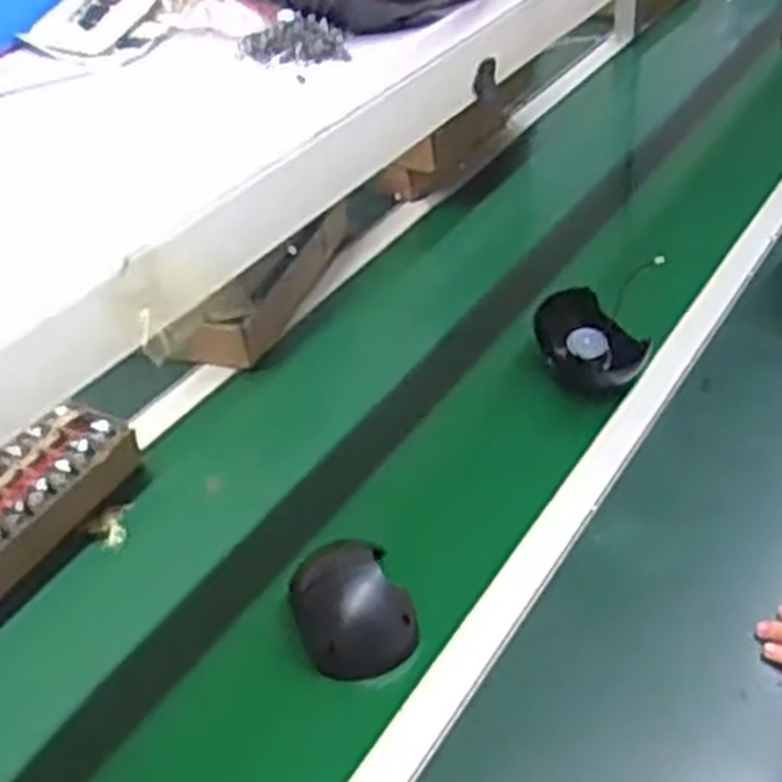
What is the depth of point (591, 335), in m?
1.064
